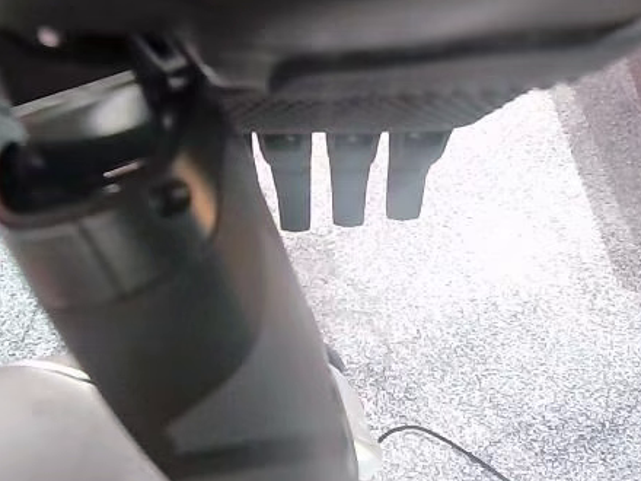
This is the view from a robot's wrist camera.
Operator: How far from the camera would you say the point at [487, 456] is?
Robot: Around 56.3 cm.
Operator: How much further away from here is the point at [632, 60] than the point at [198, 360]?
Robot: Around 59.8 cm.
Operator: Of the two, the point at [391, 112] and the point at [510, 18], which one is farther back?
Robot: The point at [391, 112].
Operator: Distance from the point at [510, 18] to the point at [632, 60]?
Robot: Around 78.3 cm.
